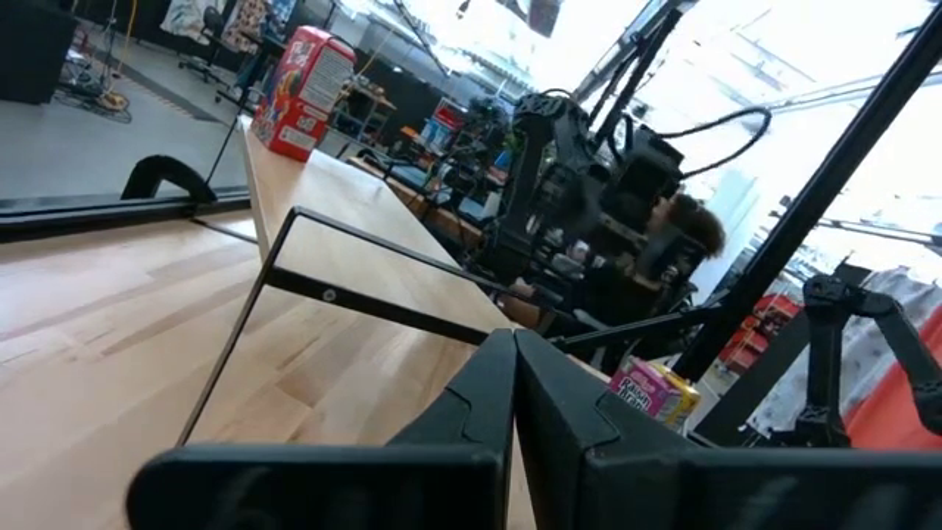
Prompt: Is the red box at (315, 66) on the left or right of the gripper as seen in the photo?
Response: Left

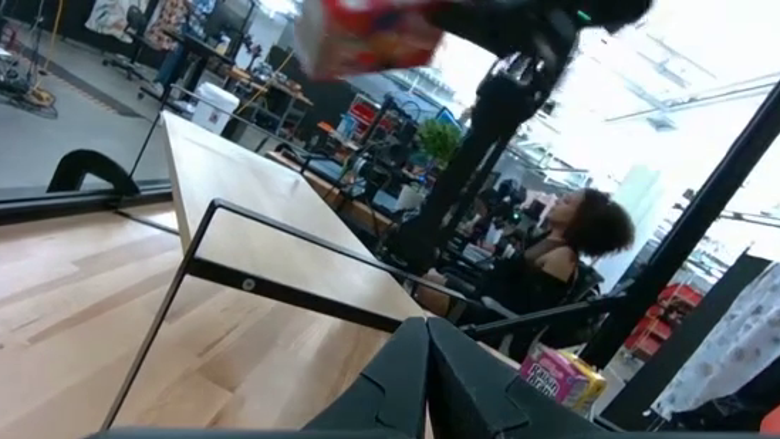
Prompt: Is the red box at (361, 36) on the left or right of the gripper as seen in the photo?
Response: Left

